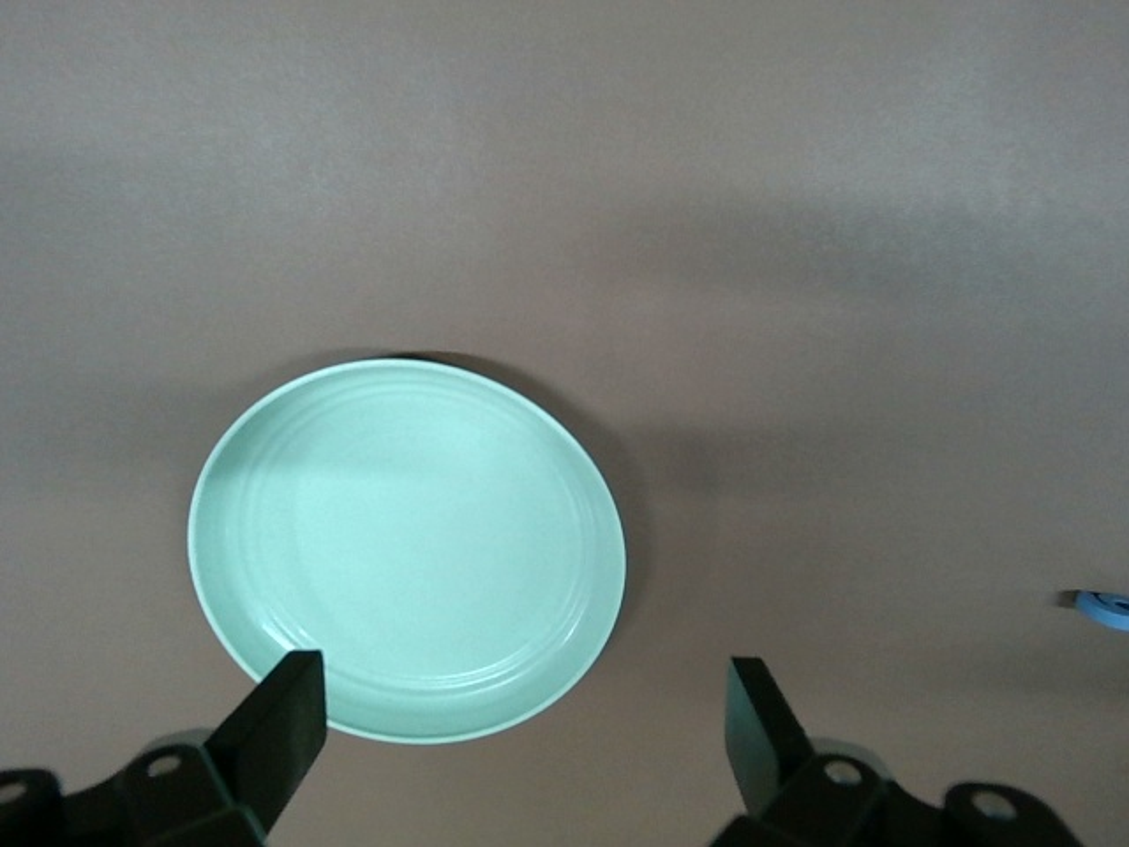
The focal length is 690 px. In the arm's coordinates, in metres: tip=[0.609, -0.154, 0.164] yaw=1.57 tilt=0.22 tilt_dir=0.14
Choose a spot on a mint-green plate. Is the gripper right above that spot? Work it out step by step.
Mint-green plate: pixel (397, 519)
Spot straight below the gripper: (536, 460)
Gap right in the image ≈ -0.069 m
Gap up in the image ≈ -0.030 m
Image right, in the arm's axes = (cos(yaw), sin(yaw)) = (cos(1.57), sin(1.57)) = (0.001, 1.000)
Image up, in the arm's axes = (-sin(yaw), cos(yaw)) = (-1.000, 0.001)
Move = gap right × image right + gap up × image up = -0.069 × (0.001, 1.000) + (-0.030) × (-1.000, 0.001) = (0.030, -0.069) m
Target = tip + move = (0.609, -0.154) + (0.030, -0.069) = (0.639, -0.223) m
Distance to move = √(0.030² + (-0.069)²) = 0.075 m
Lined up (within 0.02 m)? 0.075 ≥ 0.02, so no
